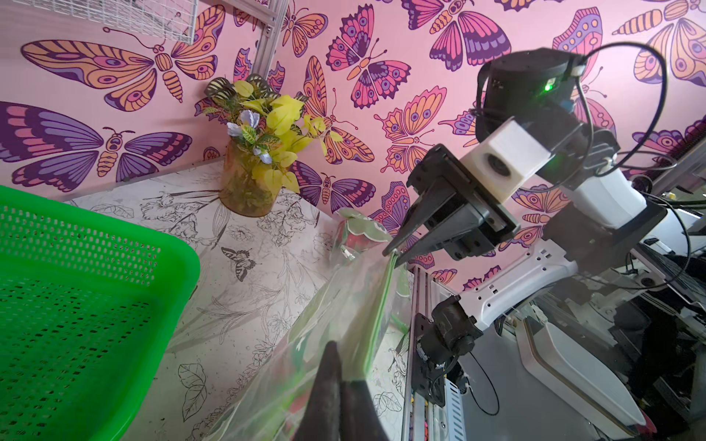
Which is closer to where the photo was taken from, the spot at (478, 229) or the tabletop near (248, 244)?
The spot at (478, 229).
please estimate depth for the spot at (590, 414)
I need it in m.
Around 0.648 m.
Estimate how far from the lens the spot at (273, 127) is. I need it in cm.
Around 55.4 cm.
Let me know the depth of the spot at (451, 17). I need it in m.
Around 0.592 m.
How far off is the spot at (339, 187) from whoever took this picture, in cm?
Around 83.5 cm.
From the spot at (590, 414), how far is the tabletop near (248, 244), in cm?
Around 96.8 cm.
